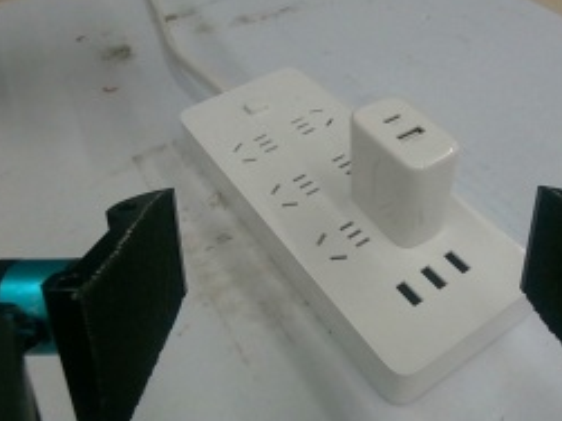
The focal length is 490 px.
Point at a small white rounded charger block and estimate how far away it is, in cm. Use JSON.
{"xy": [404, 148], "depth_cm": 19.5}
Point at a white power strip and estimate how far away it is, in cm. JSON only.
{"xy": [419, 303], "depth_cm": 20.3}
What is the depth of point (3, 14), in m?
0.472
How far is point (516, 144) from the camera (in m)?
0.306
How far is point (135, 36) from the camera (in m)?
0.427
